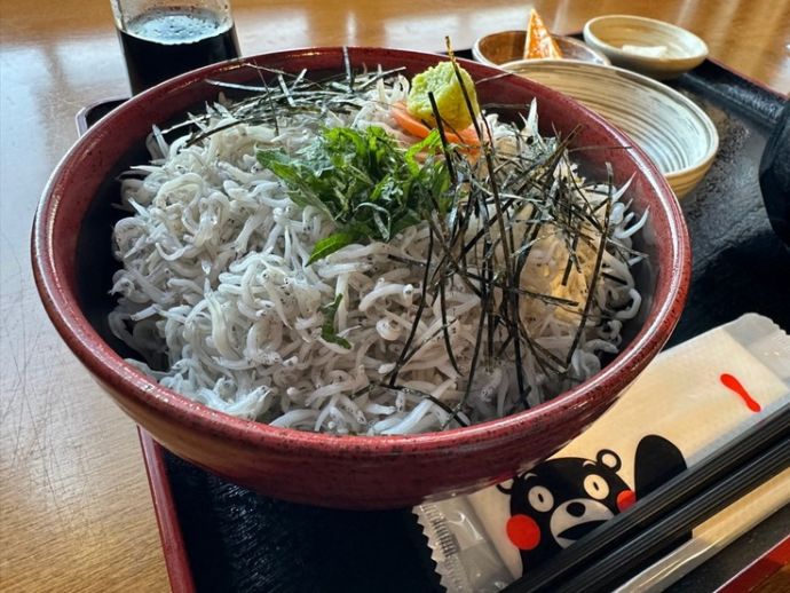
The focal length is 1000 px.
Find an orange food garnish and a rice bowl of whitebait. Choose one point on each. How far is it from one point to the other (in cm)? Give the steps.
Orange food garnish: at (539, 39), depth ~ 49.9 cm
Rice bowl of whitebait: at (358, 273), depth ~ 26.1 cm
Gap across the image ~ 14.7 cm
Depth gap = 49.9 - 26.1 = 23.8 cm
Straight-line distance = sqrt(gap across the image**2 + depth gap**2) = sqrt(14.7**2 + 23.8**2) = 28.0 cm
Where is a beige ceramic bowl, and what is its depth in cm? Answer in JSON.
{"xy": [637, 115], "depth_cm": 43.8}
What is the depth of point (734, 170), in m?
0.424
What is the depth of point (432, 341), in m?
0.259
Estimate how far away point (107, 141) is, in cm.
28.8
